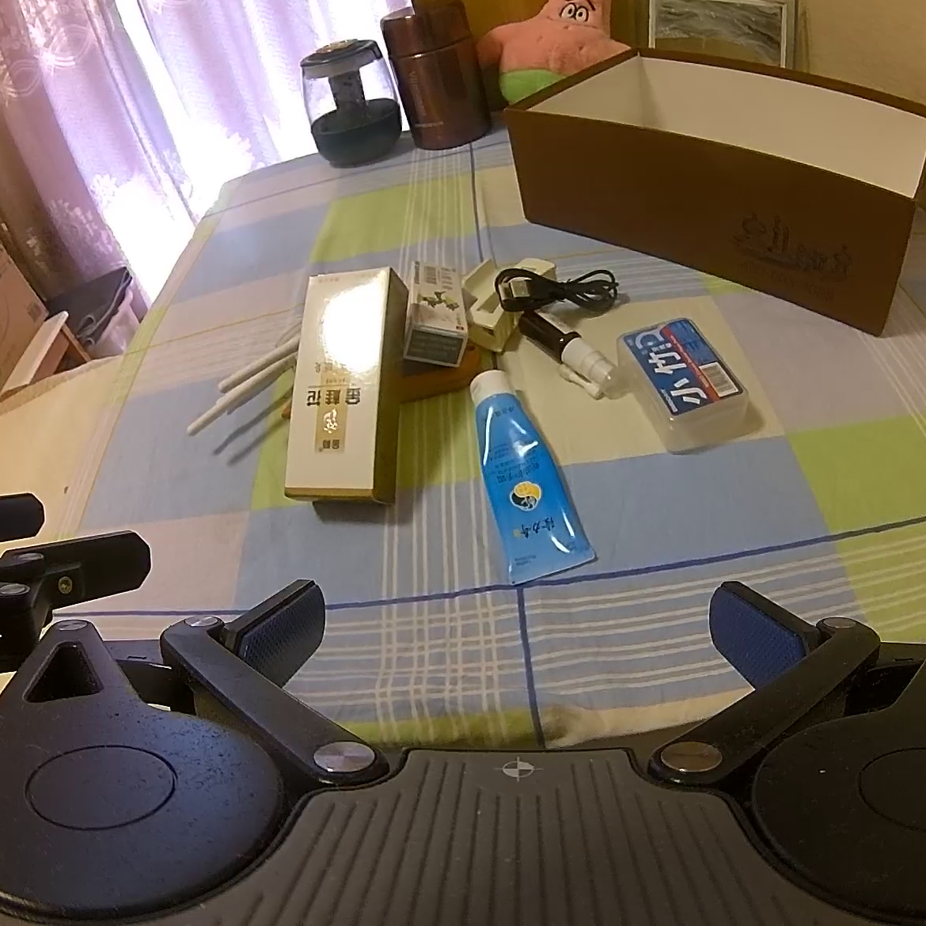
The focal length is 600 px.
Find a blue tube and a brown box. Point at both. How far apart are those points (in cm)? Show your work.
Blue tube: at (542, 538), depth ~ 31.7 cm
Brown box: at (776, 180), depth ~ 34.3 cm
Offset in the image plane ~ 27.9 cm
Depth offset = 34.3 - 31.7 = 2.6 cm
Total distance = sqrt(offset in the image plane**2 + depth offset**2) = sqrt(27.9**2 + 2.6**2) = 28.0 cm
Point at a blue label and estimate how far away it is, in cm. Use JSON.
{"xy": [687, 373], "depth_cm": 33.9}
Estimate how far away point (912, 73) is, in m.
0.413
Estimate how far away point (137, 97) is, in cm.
122.6
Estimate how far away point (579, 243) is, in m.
0.499
